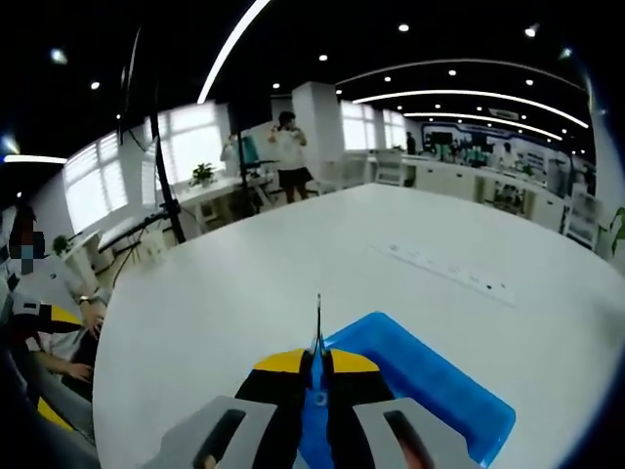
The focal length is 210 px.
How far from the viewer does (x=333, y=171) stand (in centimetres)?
240.4

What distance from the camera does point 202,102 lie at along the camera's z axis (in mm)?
2896

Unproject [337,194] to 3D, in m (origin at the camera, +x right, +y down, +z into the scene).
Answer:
(0.093, -0.232, 0.822)

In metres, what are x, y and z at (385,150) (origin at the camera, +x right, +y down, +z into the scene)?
(0.961, -1.373, 2.468)

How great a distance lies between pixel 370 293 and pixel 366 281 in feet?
0.090

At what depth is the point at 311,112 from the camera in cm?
331.6

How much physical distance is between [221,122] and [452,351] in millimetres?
4723

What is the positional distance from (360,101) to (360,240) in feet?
18.389

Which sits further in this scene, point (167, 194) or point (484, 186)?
point (484, 186)

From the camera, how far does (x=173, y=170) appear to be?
3144 millimetres

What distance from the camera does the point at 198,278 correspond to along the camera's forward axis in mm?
358

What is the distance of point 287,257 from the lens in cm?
39.8

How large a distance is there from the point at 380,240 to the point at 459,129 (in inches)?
218.17

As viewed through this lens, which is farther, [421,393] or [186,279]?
[186,279]

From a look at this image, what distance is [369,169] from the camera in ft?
8.076

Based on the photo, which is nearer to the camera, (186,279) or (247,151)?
(186,279)

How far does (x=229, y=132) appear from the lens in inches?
139.21

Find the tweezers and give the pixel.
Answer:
[318, 327]
